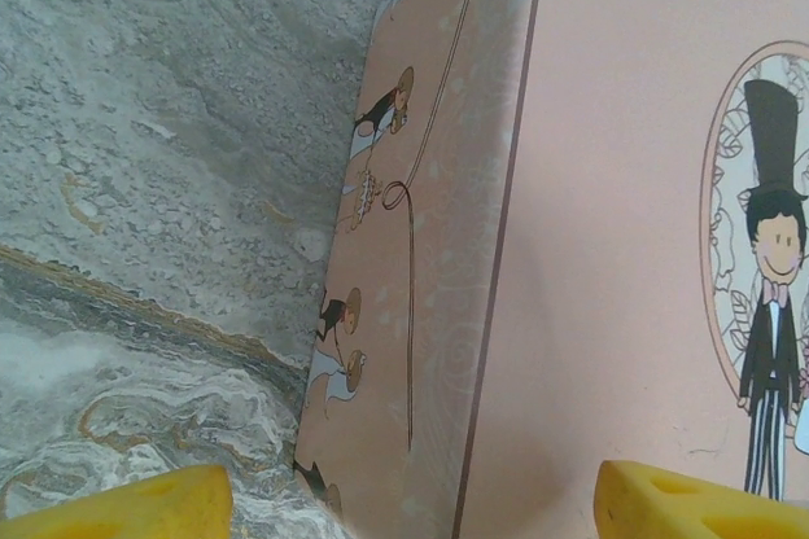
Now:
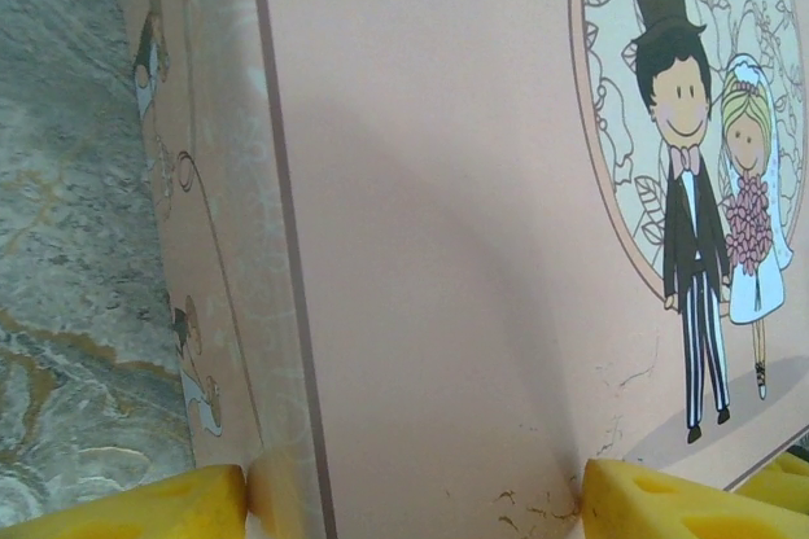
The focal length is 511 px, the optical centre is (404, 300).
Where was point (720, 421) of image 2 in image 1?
out of view
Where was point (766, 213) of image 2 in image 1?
out of view
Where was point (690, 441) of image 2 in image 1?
out of view
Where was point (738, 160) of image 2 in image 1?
out of view
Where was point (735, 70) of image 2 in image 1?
out of view
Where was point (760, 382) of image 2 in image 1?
out of view
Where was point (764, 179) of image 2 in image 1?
out of view
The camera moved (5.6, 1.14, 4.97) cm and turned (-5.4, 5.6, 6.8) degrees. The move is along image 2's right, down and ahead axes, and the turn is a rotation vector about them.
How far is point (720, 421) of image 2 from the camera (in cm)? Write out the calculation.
In image 1: out of view, so can't triangulate
Depth by eye ~ 13.1 cm
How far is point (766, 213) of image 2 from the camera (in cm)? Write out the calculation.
In image 1: out of view, so can't triangulate
Depth by eye ~ 14.6 cm
